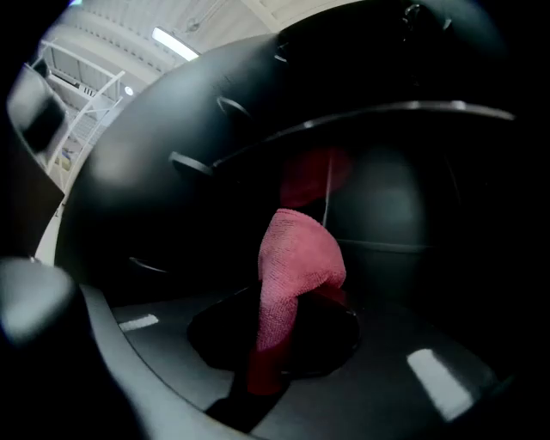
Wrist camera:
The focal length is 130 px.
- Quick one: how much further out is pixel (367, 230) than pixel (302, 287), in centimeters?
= 13.9
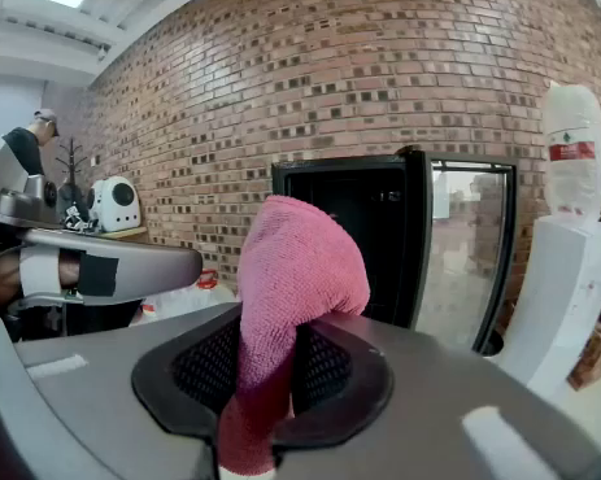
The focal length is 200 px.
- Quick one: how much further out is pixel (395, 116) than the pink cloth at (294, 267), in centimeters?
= 62.0
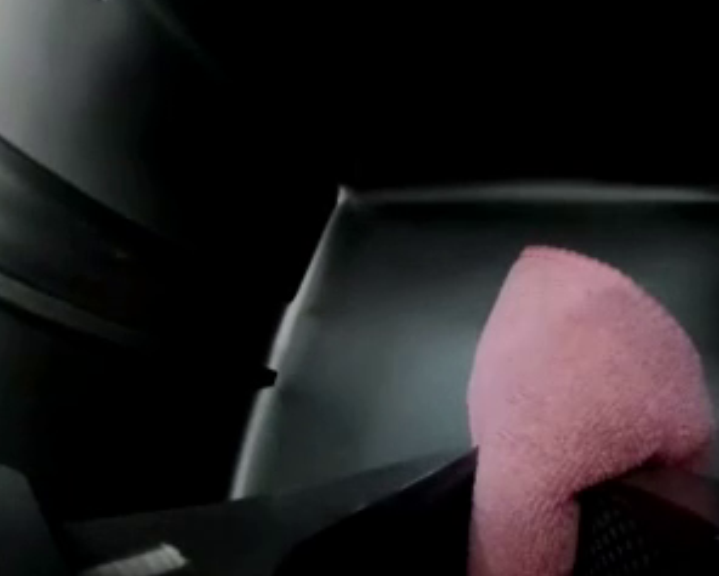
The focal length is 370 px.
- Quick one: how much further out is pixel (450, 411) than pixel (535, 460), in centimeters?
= 9.7
